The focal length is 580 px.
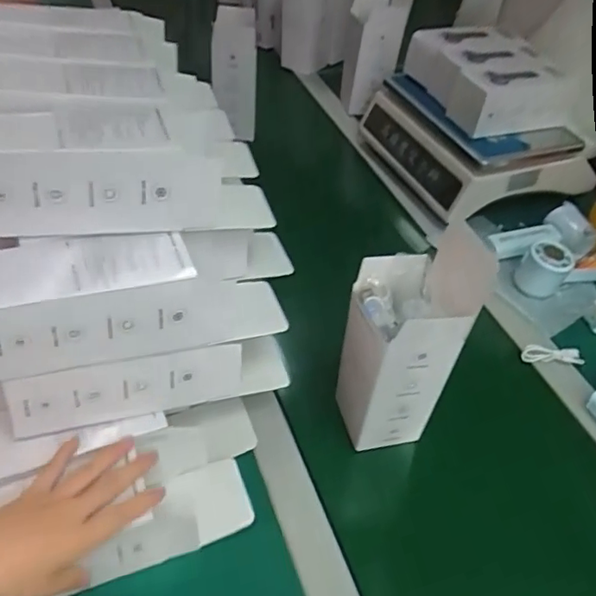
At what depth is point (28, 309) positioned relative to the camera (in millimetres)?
413

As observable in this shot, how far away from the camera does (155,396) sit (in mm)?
513

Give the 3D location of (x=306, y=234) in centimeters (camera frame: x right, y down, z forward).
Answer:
(1.9, -15.0, 136.1)

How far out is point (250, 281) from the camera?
0.57 metres

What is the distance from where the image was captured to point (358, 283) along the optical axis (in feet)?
1.73

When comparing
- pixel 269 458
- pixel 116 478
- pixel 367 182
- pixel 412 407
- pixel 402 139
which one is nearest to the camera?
pixel 116 478

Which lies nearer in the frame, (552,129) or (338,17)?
(552,129)

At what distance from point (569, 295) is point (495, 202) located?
0.18 meters

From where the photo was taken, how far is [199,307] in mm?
475

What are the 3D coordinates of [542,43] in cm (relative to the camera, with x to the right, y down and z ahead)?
(43.0, -44.8, 101.4)

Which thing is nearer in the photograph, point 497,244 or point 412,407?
point 412,407

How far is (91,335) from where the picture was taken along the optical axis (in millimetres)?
450

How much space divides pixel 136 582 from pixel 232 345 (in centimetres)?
21.1

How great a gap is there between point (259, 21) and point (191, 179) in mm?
989

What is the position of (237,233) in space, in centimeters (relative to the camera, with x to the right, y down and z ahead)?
(-5.5, -5.8, 51.9)

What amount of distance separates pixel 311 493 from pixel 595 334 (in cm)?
41.5

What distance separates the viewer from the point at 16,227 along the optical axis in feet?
1.46

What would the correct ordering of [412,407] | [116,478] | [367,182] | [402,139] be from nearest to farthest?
[116,478] → [412,407] → [402,139] → [367,182]

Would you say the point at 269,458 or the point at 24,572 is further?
the point at 269,458

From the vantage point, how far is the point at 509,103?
2.690 feet

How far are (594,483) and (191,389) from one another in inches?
18.13

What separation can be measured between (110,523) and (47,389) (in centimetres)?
11.7

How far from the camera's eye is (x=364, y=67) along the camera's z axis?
41.97 inches
